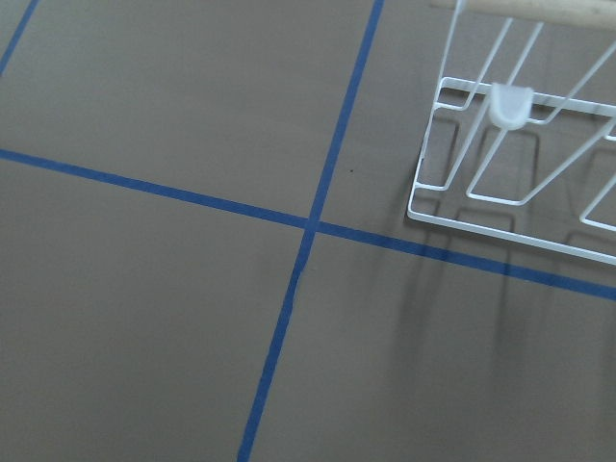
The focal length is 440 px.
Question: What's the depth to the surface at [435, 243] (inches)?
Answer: 14.4 in

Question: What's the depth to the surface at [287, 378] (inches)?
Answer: 13.9 in

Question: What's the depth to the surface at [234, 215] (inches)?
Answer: 15.8 in

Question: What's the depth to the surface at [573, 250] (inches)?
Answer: 13.5 in

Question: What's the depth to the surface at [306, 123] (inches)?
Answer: 16.4 in

